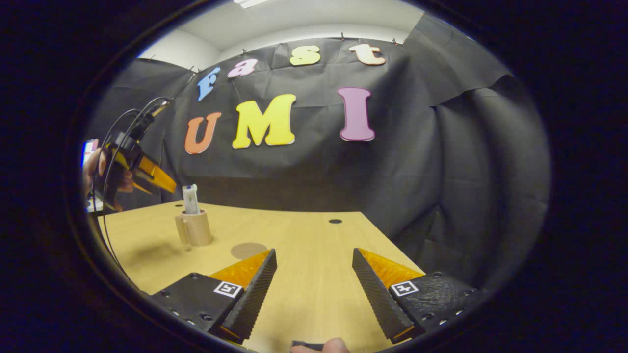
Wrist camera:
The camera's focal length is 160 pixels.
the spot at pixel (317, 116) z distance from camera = 71 cm
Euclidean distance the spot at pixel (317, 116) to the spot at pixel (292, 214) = 54 cm
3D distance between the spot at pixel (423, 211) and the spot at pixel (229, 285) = 77 cm
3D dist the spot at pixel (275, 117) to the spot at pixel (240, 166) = 35 cm
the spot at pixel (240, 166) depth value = 77 cm
